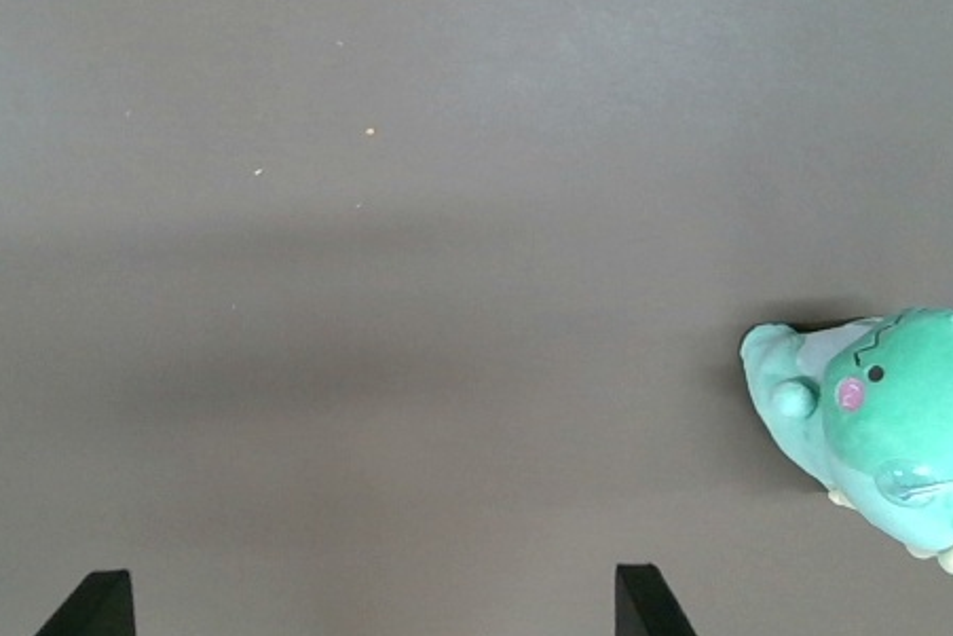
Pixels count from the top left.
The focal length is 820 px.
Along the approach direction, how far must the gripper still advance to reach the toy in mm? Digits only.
226
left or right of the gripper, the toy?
right
